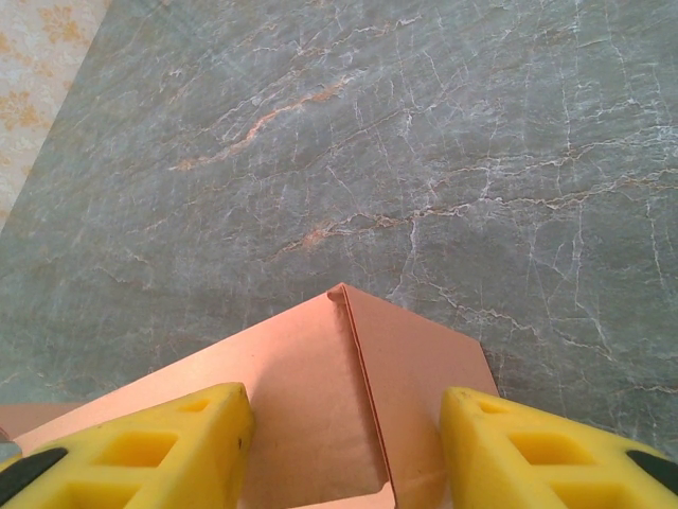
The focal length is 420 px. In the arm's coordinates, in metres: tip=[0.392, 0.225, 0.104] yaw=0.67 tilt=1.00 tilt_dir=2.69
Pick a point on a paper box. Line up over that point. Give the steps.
Paper box: pixel (350, 392)
Spot straight below the gripper: (344, 406)
Offset right in the image ≈ 0.007 m
Offset up in the image ≈ 0.002 m
Image right, in the arm's axes = (cos(yaw), sin(yaw)) = (cos(0.67), sin(0.67)) = (0.784, 0.621)
Image up, in the arm's axes = (-sin(yaw), cos(yaw)) = (-0.621, 0.784)
Move = offset right · image right + offset up · image up = 0.007 · (0.784, 0.621) + 0.002 · (-0.621, 0.784) = (0.004, 0.006) m
Goal = tip + move = (0.392, 0.225) + (0.004, 0.006) = (0.396, 0.231) m
Distance to move = √(0.004² + 0.006²) = 0.007 m
Lined up before the move (within 0.02 m)? 0.007 < 0.02, so yes
